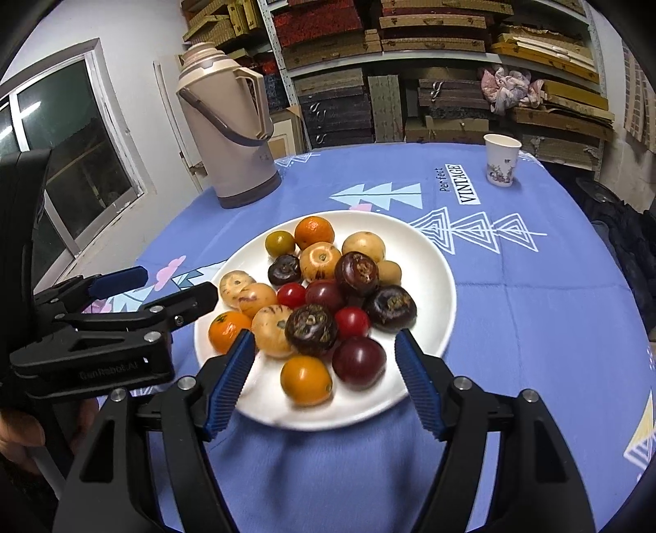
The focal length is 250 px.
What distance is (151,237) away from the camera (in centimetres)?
119.7

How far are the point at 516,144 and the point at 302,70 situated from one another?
1213mm

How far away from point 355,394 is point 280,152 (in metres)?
1.419

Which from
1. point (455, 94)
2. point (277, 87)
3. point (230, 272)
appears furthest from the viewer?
point (277, 87)

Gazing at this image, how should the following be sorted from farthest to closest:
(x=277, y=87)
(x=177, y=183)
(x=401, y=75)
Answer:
(x=177, y=183)
(x=277, y=87)
(x=401, y=75)

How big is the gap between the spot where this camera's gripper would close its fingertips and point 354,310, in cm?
7.6

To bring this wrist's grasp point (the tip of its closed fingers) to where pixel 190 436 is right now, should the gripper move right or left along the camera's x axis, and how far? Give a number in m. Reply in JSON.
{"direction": "left", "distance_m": 0.038}

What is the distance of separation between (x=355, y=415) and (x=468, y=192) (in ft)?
1.249

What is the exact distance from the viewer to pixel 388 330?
0.673 feet

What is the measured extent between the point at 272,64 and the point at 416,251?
1.667 meters

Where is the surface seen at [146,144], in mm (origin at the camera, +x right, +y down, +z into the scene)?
(-1017, -720, 1043)

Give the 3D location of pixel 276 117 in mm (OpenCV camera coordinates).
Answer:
(-268, -863, 1220)

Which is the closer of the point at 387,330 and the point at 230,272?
the point at 387,330

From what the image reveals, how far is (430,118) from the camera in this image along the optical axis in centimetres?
104.7

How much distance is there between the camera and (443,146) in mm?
522

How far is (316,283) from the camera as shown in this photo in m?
0.224

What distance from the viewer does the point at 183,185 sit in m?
1.345

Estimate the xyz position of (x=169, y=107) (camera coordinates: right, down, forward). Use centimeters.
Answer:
(-95.0, -99.8, 108.5)

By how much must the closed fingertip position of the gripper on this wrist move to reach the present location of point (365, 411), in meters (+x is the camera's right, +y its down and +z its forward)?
(0.025, 0.055, 0.013)

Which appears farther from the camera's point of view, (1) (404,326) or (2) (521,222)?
(2) (521,222)

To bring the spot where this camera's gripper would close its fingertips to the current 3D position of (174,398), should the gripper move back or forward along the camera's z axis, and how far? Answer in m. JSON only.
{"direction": "back", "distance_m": 0.065}

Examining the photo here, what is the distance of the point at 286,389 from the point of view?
6.57 inches

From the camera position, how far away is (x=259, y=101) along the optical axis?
1.318 feet

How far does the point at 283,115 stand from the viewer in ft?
3.942

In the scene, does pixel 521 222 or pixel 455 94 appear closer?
pixel 521 222

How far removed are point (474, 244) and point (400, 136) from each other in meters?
1.193

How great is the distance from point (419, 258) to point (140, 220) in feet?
4.762
